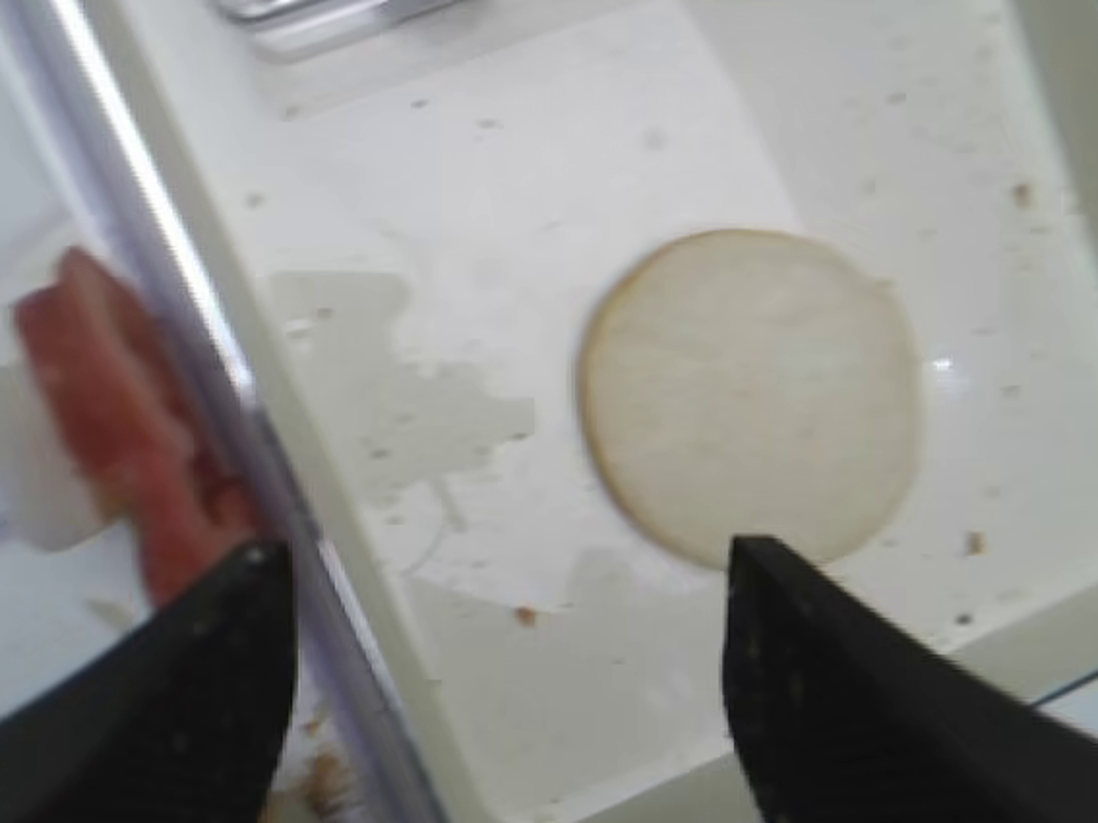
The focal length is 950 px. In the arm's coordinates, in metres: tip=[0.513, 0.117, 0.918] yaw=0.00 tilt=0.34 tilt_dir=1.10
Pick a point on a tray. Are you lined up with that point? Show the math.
Tray: at (415, 204)
Spot straight below the gripper: (424, 456)
Offset right in the image: about -0.001 m
Offset up in the image: about 0.067 m
Image right, in the arm's axes = (cos(yaw), sin(yaw)) = (cos(0.00), sin(0.00)) = (1.000, 0.000)
Image up, in the arm's axes = (-sin(yaw), cos(yaw)) = (0.000, 1.000)
Move = offset right * image right + offset up * image up = -0.001 * (1.000, 0.000) + 0.067 * (0.000, 1.000) = (-0.001, 0.067) m
Goal = tip + move = (0.513, 0.117) + (-0.001, 0.067) = (0.512, 0.184) m
Distance to move = sqrt((-0.001)^2 + 0.067^2) = 0.067 m
Lined up (within 0.02 m)? 0.067 >= 0.02, so no
